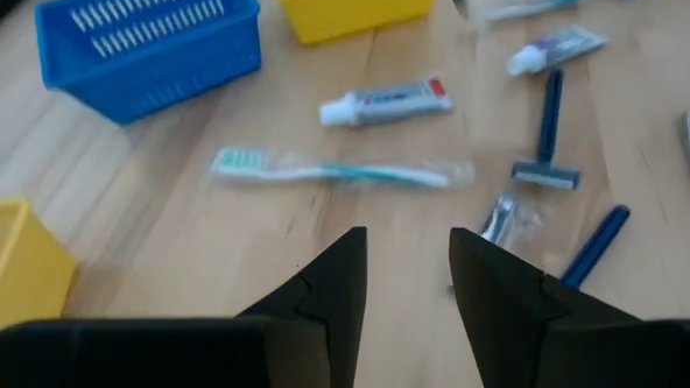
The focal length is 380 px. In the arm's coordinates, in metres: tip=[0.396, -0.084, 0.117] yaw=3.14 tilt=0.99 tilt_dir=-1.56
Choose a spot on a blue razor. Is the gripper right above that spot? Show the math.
Blue razor: pixel (548, 132)
Spot straight below the gripper: (400, 347)
Gap right in the image ≈ 0.111 m
Gap up in the image ≈ 0.141 m
Image right, in the arm's axes = (cos(yaw), sin(yaw)) = (cos(3.14), sin(3.14)) = (-1.000, 0.002)
Image up, in the arm's axes = (-sin(yaw), cos(yaw)) = (-0.002, -1.000)
Move = gap right × image right + gap up × image up = 0.111 × (-1.000, 0.002) + 0.141 × (-0.002, -1.000) = (-0.111, -0.141) m
Target = tip + move = (0.396, -0.084) + (-0.111, -0.141) = (0.285, -0.225) m
Length of the move = √((-0.111)² + (-0.141)²) = 0.179 m
Lined up (within 0.02 m)? 0.179 ≥ 0.02, so no
